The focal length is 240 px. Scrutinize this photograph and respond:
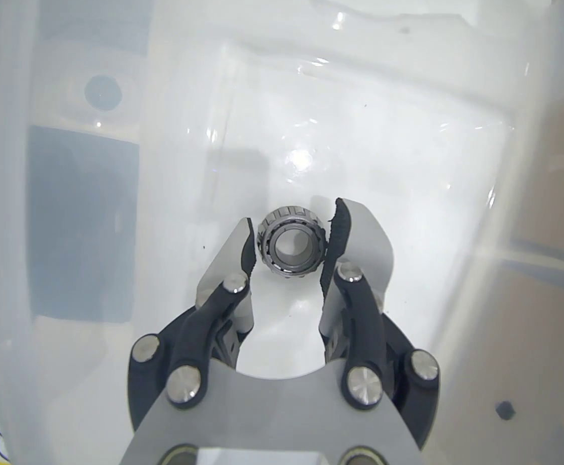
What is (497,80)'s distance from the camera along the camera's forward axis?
0.394 ft

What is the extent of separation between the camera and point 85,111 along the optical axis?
11.9 centimetres

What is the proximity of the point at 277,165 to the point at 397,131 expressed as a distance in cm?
6.9

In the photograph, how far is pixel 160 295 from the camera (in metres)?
0.14

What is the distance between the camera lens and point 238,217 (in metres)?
0.14

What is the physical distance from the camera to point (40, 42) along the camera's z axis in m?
0.11

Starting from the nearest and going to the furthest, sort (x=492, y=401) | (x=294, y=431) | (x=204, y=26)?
(x=294, y=431), (x=204, y=26), (x=492, y=401)

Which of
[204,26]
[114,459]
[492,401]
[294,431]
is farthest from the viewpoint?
[114,459]

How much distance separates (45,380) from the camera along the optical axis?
159 millimetres

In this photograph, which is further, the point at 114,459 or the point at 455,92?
the point at 114,459

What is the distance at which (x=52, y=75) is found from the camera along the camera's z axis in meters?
0.11

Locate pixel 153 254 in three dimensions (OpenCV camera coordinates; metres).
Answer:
(-0.075, 0.013, 0.138)

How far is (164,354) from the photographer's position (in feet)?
0.24

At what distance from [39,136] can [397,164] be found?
0.20 metres

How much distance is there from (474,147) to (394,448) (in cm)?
15.1

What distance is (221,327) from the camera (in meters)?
0.08

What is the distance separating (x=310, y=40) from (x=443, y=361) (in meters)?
0.22

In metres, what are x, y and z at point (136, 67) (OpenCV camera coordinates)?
(-0.075, -0.084, 0.114)

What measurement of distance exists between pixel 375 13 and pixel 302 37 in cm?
4.0

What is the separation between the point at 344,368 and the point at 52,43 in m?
0.20

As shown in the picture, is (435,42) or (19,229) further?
(19,229)

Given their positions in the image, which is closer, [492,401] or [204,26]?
[204,26]

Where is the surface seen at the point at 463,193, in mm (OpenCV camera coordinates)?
(107, -23, 136)
